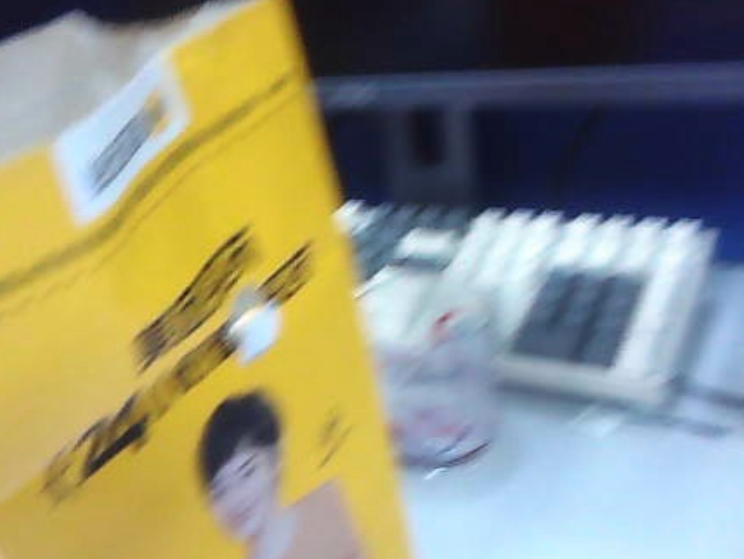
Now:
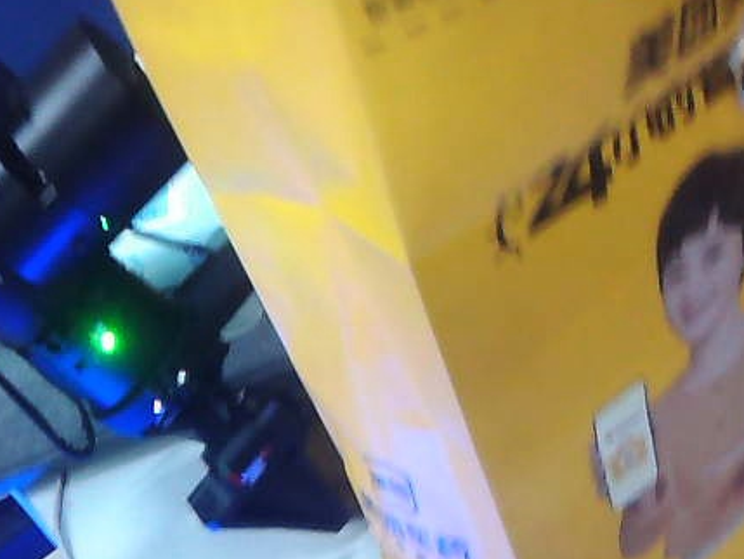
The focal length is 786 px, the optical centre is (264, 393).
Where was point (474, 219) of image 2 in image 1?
[25, 477]
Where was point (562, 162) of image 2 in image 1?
[98, 423]
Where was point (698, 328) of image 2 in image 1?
[248, 529]
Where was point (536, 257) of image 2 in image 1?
[91, 497]
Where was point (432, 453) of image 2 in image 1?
out of view
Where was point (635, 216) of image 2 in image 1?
[173, 453]
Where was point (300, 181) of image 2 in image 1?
out of view
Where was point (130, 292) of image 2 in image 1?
moved
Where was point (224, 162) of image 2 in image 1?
out of view
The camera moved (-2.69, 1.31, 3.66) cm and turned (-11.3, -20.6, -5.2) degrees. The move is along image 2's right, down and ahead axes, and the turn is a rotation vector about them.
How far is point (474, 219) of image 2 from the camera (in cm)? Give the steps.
In image 1: (25, 477)
Lens distortion: small
Corrected for the turn = (25, 477) rotated by (11.3, 20.6, 5.2) degrees = (316, 311)
Disparity in x = 316 - 474 = -158 px
Pixels from centre = 316 - 264 = 52 px
Depth = (focal length * move right - pixels from centre * move ahead) / disparity = (786 * (-2.69) - 52 * 3.66) / (-158) = (-2114.34 - 190.32) / (-158) = -2304.66 / (-158) = 14.6 cm
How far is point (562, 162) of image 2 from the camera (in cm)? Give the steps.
In image 1: (98, 423)
Lens distortion: small
Corrected for the turn = (98, 423) rotated by (11.3, 20.6, 5.2) degrees = (389, 264)
Disparity in x = 389 - 562 = -173 px
Pixels from centre = 389 - 264 = 125 px
Depth = (focal length * move right - pixels from centre * move ahead) / disparity = (786 * (-2.69) - 125 * 3.66) / (-173) = (-2114.34 - 457.5) / (-173) = -2571.84 / (-173) = 14.9 cm
